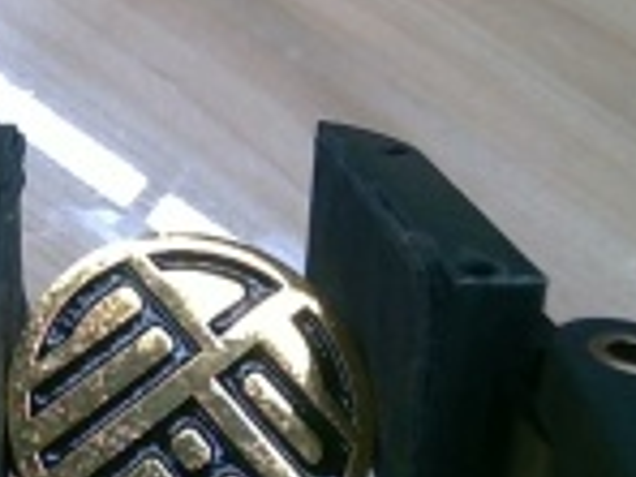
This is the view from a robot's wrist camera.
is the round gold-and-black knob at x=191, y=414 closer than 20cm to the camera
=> yes
